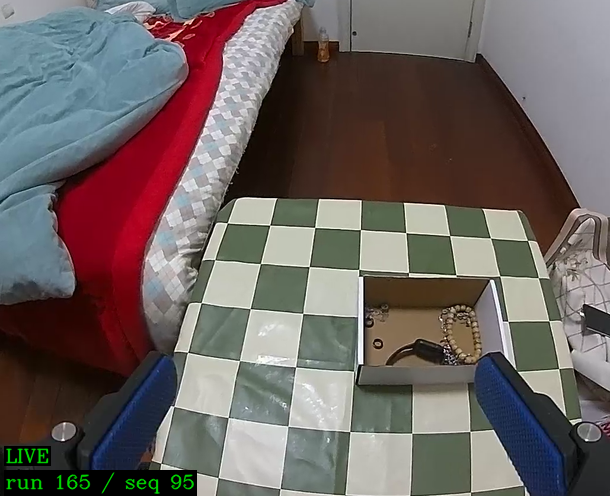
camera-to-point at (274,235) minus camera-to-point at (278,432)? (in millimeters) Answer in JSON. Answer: {"value_mm": 195}
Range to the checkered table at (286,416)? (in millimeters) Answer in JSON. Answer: {"value_mm": 411}
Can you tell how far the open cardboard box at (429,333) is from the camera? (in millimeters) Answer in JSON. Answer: {"value_mm": 466}
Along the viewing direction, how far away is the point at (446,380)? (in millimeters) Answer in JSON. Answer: {"value_mm": 408}
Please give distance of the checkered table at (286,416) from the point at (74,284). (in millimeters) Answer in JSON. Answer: {"value_mm": 387}
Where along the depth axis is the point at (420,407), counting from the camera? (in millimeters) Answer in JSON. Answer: {"value_mm": 405}
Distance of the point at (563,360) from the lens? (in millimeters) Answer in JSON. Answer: {"value_mm": 414}
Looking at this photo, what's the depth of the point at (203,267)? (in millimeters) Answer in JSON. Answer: {"value_mm": 560}
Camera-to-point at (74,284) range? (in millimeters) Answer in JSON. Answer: {"value_mm": 500}
